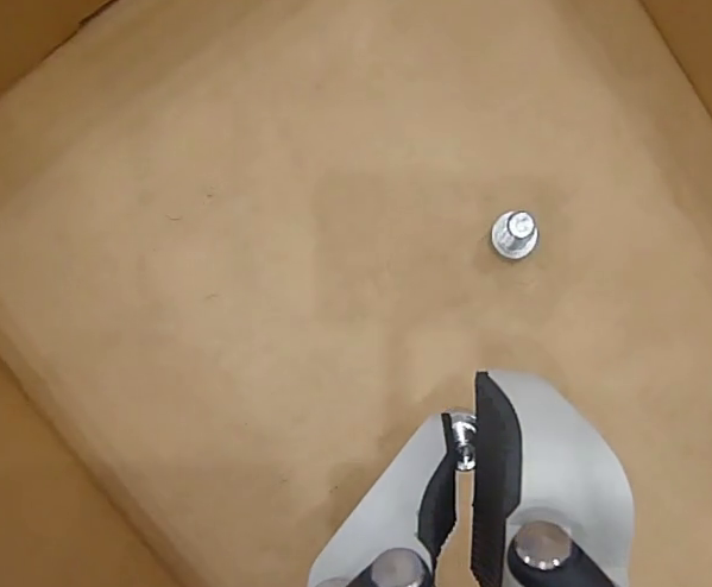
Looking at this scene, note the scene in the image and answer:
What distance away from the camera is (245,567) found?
16.9 cm

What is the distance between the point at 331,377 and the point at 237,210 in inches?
2.15

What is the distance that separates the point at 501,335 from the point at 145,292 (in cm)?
10.2

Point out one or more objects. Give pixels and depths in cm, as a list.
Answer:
- small silver bolt (460, 436): 11.8 cm

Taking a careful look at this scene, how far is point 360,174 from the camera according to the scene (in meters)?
0.173

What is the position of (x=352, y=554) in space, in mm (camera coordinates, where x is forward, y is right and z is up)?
(87, -1, -42)

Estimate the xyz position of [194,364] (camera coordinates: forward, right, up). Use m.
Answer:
(0.175, -0.046, -0.022)

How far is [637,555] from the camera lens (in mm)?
155

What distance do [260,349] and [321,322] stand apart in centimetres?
1.9

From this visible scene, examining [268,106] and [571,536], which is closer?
[571,536]

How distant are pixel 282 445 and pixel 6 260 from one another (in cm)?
9.3

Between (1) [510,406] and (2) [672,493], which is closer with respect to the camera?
(1) [510,406]

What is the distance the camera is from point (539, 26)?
16.9 cm

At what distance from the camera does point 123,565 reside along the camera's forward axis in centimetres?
16.2

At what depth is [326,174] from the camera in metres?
0.175

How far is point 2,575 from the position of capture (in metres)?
0.134

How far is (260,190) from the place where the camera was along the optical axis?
177 millimetres

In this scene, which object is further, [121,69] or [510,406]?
[121,69]
